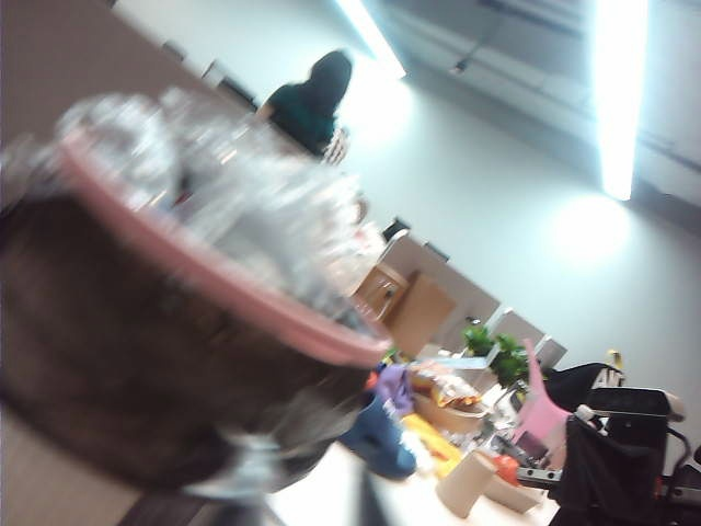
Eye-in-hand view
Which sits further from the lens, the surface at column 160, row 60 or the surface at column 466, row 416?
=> The surface at column 466, row 416.
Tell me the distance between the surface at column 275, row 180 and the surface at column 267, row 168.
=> 16 mm.
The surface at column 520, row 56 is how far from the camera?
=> 4325 mm.
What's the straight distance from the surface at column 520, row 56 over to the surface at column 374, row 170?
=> 1905 mm.
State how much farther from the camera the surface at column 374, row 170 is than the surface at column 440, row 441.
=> 4548 mm.
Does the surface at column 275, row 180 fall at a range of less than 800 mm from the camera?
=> Yes.
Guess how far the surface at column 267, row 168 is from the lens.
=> 323 mm.
